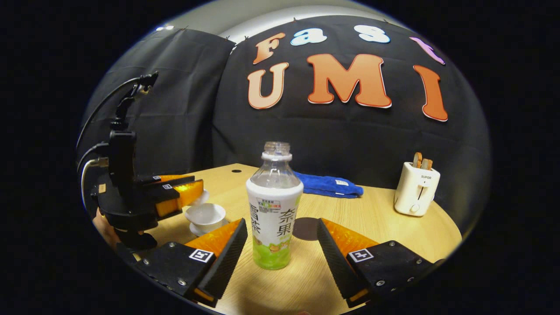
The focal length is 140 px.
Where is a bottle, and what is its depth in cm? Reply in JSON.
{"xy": [274, 210], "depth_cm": 12.8}
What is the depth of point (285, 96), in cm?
56.1
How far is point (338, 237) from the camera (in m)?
0.10
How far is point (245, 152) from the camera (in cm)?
75.2
